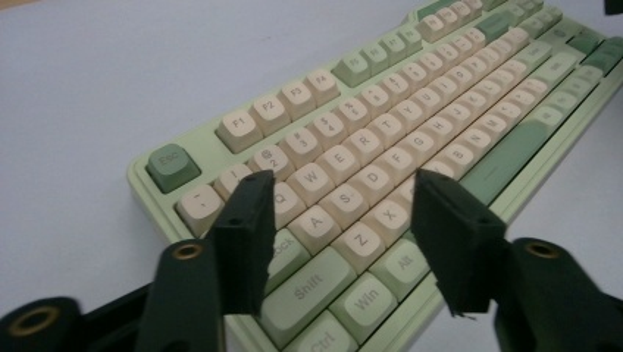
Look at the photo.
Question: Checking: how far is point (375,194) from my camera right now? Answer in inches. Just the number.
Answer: 6.0

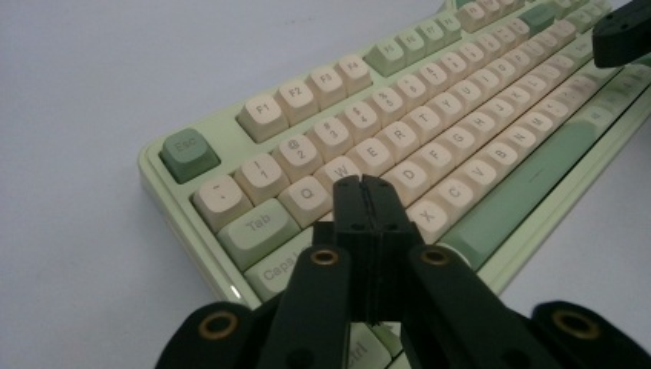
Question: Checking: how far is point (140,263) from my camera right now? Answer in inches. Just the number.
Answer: 5.7

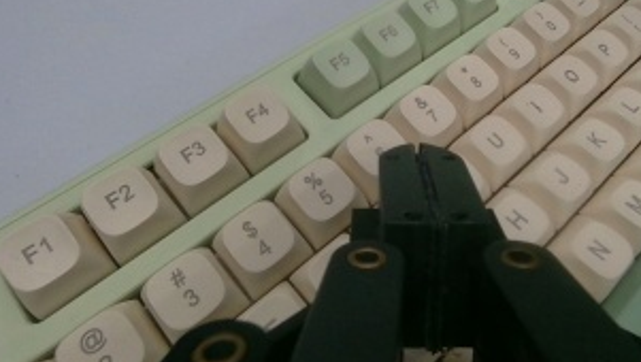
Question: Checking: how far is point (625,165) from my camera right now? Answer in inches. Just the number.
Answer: 4.9

